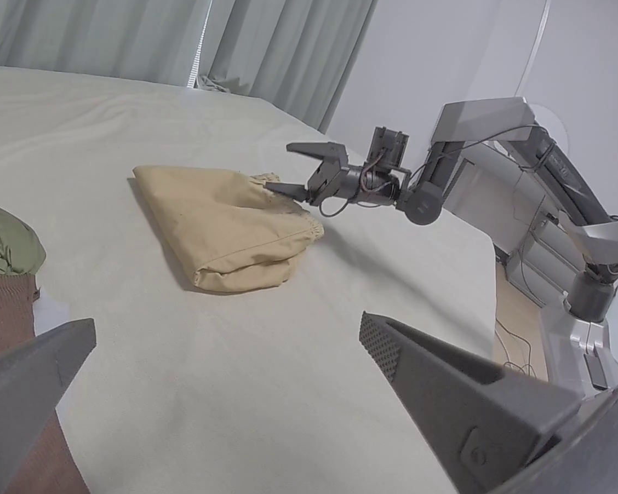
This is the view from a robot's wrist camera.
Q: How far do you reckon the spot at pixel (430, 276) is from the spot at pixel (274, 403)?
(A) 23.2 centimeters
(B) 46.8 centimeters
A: B
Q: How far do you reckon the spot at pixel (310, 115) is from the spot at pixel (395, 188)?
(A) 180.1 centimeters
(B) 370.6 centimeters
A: A
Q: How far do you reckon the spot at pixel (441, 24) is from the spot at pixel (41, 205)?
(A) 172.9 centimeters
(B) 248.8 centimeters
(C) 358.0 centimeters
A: B
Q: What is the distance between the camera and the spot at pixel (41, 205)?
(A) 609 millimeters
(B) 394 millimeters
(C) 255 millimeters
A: C
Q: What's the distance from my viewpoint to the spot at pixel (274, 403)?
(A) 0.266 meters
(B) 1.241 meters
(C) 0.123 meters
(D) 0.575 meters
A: A
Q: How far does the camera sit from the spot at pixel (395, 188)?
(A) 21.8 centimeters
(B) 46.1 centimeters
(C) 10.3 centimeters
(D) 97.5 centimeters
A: B
